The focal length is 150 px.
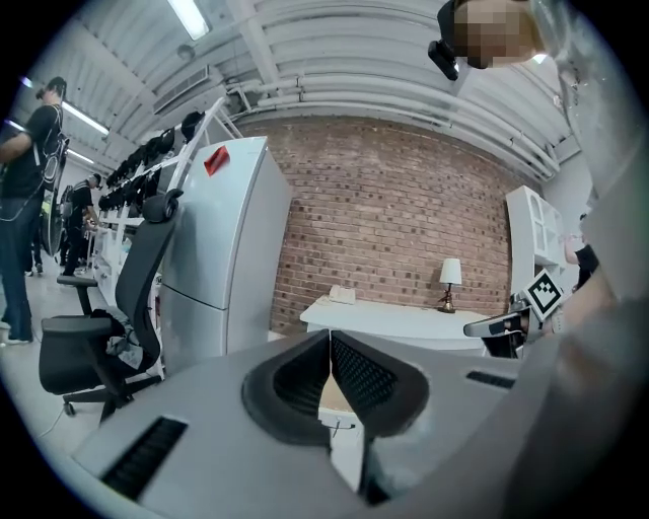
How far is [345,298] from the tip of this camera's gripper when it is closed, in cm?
81.6

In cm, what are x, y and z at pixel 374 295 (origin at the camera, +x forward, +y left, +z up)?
(108.0, -34.8, -27.2)

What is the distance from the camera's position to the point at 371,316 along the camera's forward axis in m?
0.686

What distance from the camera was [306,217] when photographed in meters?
1.183

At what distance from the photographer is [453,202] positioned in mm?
1080

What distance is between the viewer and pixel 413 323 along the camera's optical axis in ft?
2.020

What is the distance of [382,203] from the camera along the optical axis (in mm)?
1136

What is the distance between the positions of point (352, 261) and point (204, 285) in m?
0.919

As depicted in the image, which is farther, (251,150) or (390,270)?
(390,270)

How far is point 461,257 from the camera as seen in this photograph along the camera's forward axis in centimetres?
103.3

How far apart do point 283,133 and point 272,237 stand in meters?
1.229

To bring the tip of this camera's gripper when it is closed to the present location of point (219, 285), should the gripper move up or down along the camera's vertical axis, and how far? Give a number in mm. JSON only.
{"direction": "down", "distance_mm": 59}

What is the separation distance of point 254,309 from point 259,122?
202.1cm

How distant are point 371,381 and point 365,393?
0.012 m

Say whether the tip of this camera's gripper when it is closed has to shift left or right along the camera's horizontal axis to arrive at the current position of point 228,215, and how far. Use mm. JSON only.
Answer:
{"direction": "left", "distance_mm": 436}

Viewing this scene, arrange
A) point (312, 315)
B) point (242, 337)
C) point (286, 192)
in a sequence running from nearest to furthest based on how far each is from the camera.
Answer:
1. point (312, 315)
2. point (242, 337)
3. point (286, 192)

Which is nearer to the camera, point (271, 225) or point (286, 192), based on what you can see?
point (271, 225)

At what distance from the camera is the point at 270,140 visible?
1.304 meters

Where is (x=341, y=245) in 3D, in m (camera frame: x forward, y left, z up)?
(1.137, -0.105, 0.095)

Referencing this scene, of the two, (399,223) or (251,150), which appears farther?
(399,223)

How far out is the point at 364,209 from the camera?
1.145 m

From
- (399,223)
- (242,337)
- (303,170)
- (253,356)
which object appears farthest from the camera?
(303,170)

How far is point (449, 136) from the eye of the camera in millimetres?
1142

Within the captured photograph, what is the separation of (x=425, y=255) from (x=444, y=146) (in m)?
1.227

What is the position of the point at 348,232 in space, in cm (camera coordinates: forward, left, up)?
(114.1, -16.0, 19.6)

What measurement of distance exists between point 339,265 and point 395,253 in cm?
43.6

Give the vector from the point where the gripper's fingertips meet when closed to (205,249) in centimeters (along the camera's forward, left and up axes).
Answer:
(46.9, 55.2, 9.2)
